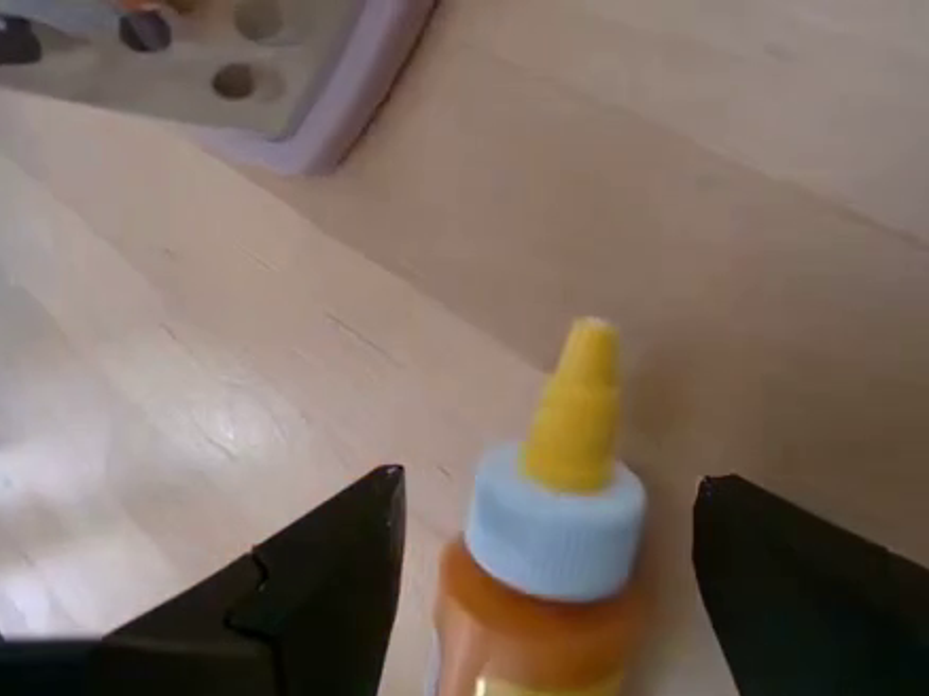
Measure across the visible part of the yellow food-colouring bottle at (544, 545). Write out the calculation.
Physical size ≈ 2.7 cm
Edge pixels: (463, 535), (635, 557)
Size in pixels = √((635 - 463)² + (557 - 535)²) = 173 px
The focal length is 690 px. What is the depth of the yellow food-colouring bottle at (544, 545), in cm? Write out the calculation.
Depth = focal length · physical size / size in pixels = 690 · 2.7 / 173 = 10.8 cm
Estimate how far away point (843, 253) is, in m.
0.095
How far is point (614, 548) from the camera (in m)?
0.105
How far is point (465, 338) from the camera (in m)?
0.139
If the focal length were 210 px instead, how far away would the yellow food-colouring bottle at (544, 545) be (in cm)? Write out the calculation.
Depth = focal length · physical size / size in pixels = 210 · 2.7 / 173 = 3.3 cm
